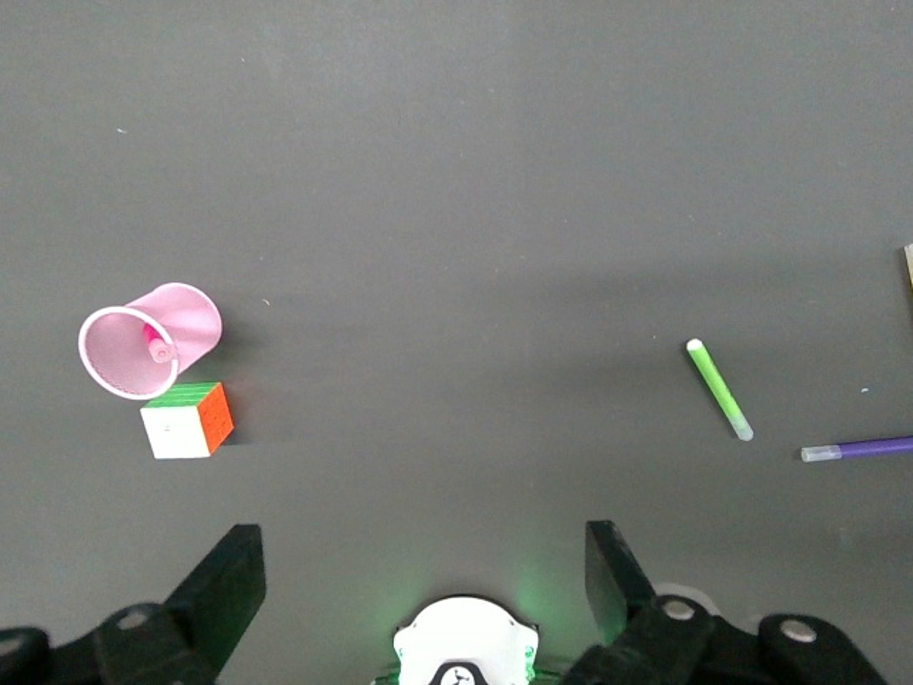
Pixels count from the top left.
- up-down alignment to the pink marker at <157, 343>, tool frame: 3.7 cm up
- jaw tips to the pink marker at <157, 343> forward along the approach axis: 35.2 cm
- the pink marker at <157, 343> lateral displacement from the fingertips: 27.3 cm left
